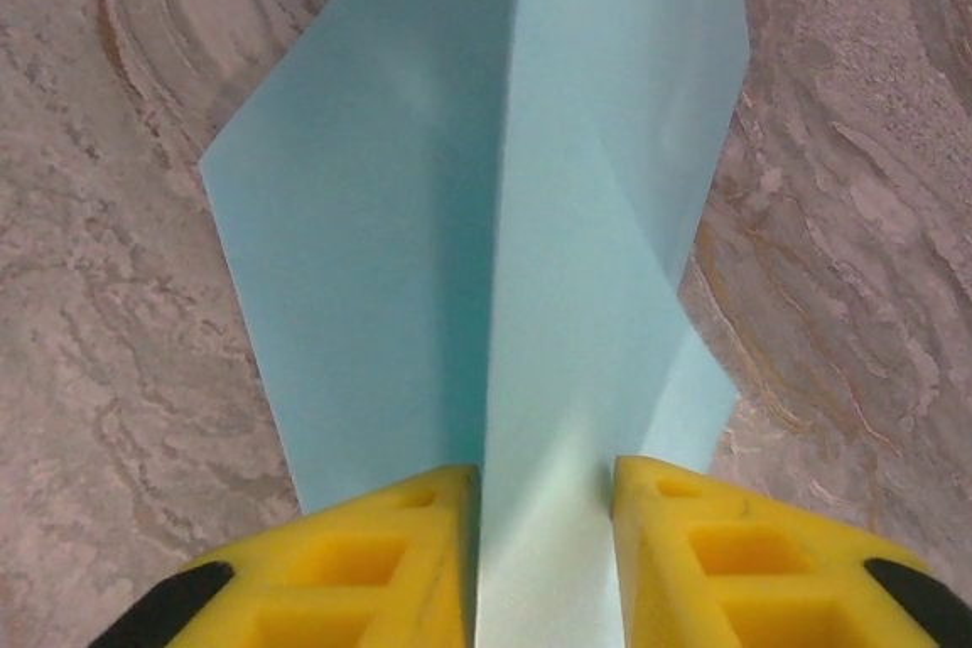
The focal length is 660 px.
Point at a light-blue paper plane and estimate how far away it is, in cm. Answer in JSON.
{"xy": [459, 188], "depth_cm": 13.6}
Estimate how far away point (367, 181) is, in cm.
13.0
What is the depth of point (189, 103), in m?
0.127
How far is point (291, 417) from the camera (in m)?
0.113
